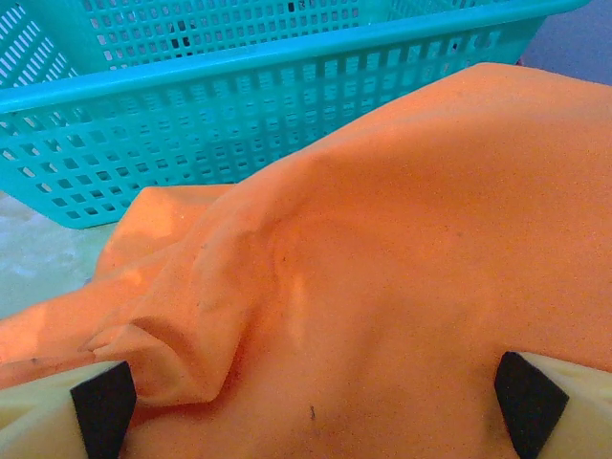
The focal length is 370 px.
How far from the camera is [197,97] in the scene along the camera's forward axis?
0.549 ft

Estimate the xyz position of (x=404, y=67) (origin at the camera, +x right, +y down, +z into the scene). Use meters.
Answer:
(0.046, -0.079, 0.180)

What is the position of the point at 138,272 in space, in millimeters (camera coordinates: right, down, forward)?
(-64, 16, 139)

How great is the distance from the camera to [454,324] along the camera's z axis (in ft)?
0.33

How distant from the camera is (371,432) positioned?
3.57 inches

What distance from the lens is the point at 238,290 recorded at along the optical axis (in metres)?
0.10

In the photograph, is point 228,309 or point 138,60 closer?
point 228,309

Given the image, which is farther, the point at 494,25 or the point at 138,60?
the point at 138,60

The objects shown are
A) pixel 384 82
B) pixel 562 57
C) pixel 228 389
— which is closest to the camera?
pixel 228 389

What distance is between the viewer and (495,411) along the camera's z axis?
9.0 cm

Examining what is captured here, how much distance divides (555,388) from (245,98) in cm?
15.9

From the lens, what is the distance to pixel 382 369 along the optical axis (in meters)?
0.10

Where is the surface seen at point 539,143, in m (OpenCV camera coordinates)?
(0.069, -0.026, 0.110)

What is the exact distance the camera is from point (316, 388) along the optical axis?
92 mm

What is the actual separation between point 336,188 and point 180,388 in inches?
2.67

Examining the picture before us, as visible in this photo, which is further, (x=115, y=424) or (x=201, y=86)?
(x=201, y=86)

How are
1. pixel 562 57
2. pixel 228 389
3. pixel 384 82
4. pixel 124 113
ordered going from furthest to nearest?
pixel 562 57 → pixel 384 82 → pixel 124 113 → pixel 228 389

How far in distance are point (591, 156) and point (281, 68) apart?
0.397ft

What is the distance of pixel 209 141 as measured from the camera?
0.639ft

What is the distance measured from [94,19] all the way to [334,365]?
380mm

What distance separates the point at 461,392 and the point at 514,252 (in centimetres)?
4.2

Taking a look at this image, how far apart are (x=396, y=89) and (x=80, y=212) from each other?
19.7 cm

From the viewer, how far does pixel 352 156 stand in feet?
0.35
